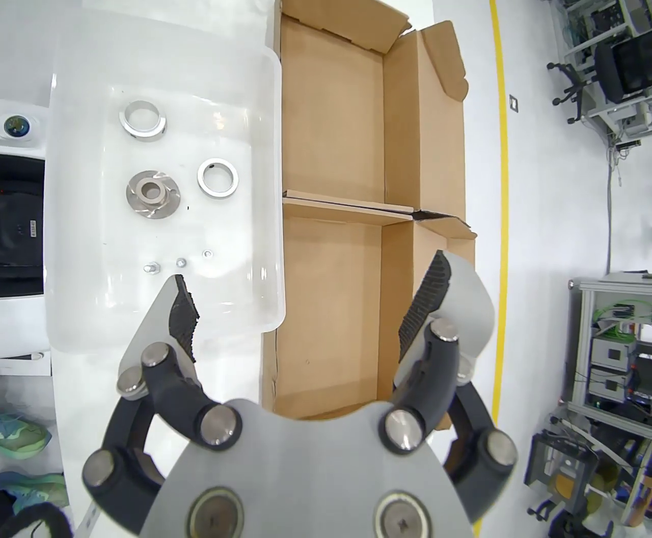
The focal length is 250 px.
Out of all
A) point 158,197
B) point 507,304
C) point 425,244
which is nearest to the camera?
point 158,197

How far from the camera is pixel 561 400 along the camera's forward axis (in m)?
2.104

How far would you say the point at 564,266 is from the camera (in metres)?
2.049

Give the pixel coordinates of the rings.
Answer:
(142,118)

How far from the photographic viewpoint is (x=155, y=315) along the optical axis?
0.093 m

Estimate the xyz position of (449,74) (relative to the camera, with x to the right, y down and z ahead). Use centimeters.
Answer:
(28.6, -39.2, 48.2)

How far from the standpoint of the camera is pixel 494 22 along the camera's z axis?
1691 mm

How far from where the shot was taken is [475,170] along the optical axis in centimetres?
156.9

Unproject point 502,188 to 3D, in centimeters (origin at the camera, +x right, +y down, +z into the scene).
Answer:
(137.2, -53.0, 168.7)

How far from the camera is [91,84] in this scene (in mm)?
262

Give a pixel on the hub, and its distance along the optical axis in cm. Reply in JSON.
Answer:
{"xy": [152, 193], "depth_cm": 28.0}

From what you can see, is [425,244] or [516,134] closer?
[425,244]

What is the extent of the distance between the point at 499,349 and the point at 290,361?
201.5 cm

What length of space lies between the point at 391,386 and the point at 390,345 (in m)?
0.068

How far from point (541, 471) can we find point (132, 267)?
11.035ft

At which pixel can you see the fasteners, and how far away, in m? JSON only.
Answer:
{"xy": [180, 262], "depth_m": 0.306}

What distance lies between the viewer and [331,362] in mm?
388

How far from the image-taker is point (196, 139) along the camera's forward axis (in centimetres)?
31.0

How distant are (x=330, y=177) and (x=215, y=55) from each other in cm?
20.8
